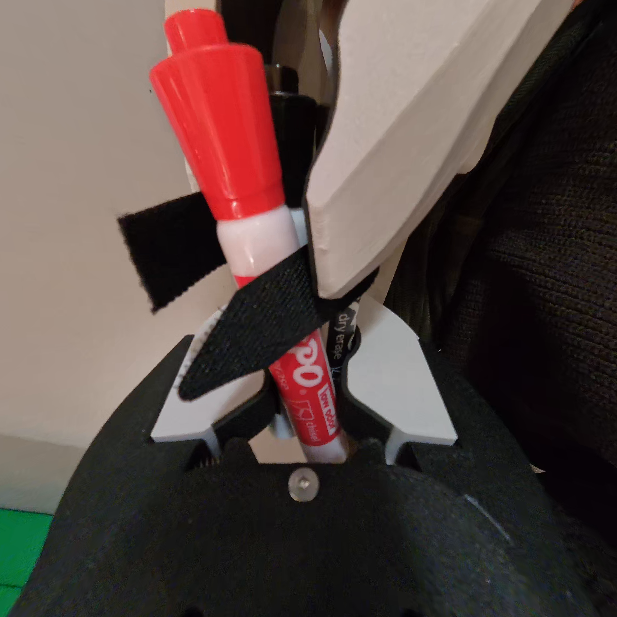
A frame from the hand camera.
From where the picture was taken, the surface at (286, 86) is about 0.059 meters away.
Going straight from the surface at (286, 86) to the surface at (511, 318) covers 0.201 meters.
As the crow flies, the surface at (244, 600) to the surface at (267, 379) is 0.046 meters.
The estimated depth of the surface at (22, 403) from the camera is 0.194 meters.
